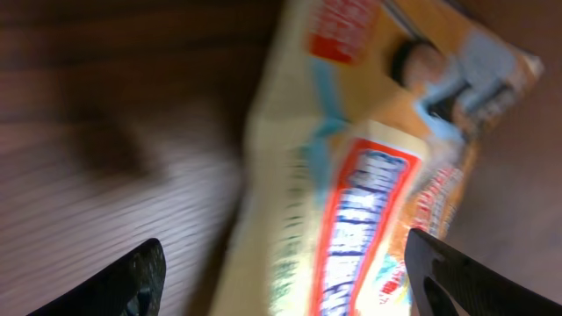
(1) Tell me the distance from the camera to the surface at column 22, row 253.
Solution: 11.4 cm.
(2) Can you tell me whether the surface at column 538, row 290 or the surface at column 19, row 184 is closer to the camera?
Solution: The surface at column 19, row 184.
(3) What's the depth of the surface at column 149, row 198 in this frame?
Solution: 12.4 cm.
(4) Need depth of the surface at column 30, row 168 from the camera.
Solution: 10.8 cm.
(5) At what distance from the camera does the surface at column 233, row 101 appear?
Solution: 12.4 cm.
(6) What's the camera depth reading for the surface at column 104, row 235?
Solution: 12.2 cm.
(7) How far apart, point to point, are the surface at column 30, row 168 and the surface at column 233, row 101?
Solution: 8.2 cm.
